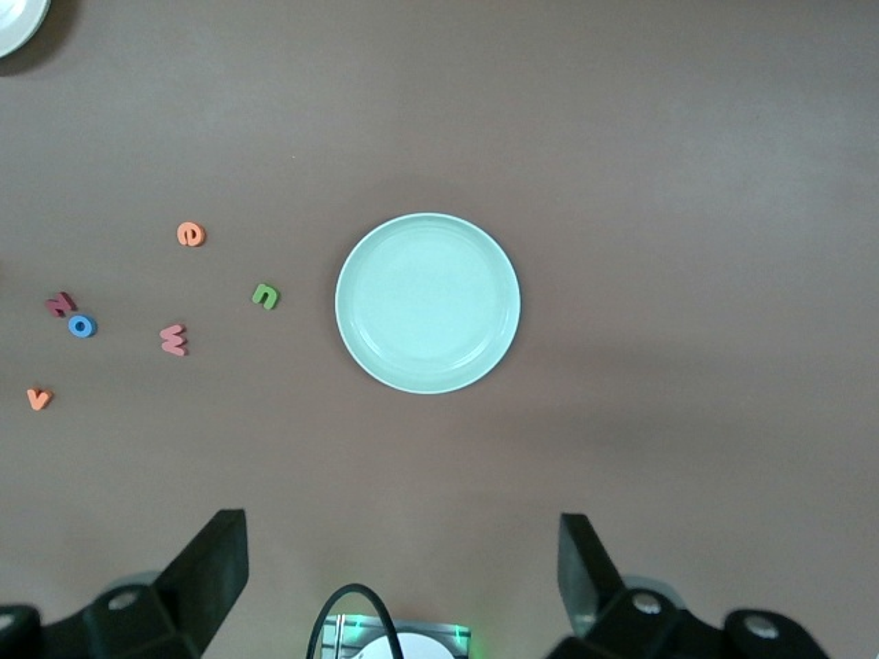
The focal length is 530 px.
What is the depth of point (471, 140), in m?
0.552
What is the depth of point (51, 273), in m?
0.578
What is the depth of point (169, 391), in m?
0.614
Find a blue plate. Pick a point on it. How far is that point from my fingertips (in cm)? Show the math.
Where the fingertips would meet: at (407, 525), depth ≈ 16.4 cm
Blue plate: at (429, 305), depth ≈ 58.9 cm
Forward = object depth - fingertip depth = 58.9 - 16.4 = 42.5 cm
Right of the fingertips ≈ -0.4 cm
Down from the fingertips ≈ -8.9 cm
Straight-line distance = sqrt(forward^2 + right^2 + down^2) = sqrt(42.5^2 + (-0.4)^2 + (-8.9)^2) = 43.4 cm
